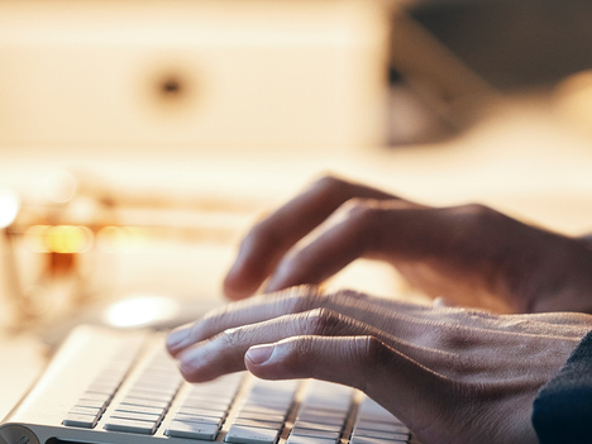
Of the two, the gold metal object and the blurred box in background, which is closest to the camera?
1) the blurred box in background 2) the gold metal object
2)
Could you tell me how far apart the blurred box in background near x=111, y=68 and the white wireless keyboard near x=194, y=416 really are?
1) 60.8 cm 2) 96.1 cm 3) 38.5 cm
1)
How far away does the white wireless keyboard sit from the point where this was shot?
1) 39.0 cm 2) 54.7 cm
2)
